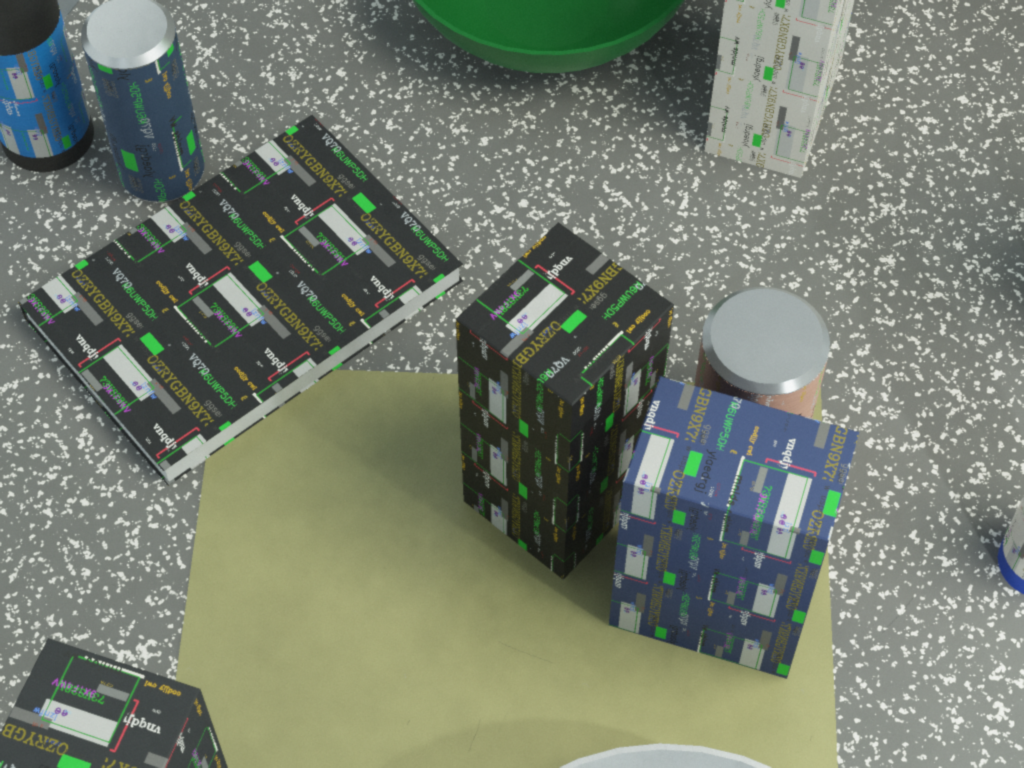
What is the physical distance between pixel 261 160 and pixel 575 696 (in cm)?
39.0

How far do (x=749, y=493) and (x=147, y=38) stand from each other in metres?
0.440

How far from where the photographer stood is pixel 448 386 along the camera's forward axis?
115.4 cm

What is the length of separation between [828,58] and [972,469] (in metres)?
0.251

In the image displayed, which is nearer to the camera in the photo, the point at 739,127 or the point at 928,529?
the point at 928,529

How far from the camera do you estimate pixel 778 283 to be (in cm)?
119.2

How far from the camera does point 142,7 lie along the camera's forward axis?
112.7 cm

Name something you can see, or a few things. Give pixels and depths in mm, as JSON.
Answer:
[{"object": "box", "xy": [726, 524], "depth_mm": 937}]

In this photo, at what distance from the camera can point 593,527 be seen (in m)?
1.075

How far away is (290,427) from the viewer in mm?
1140

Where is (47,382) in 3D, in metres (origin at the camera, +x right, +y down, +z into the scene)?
(-0.270, -0.001, 1.156)

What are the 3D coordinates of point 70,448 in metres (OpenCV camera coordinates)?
(-0.251, 0.037, 1.134)

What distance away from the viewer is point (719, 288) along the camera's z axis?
119.0 cm

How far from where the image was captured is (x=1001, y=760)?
1038 mm

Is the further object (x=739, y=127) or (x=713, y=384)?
(x=739, y=127)

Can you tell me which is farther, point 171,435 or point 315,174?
point 315,174

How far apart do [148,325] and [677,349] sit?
1.012 ft

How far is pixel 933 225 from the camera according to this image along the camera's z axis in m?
1.214
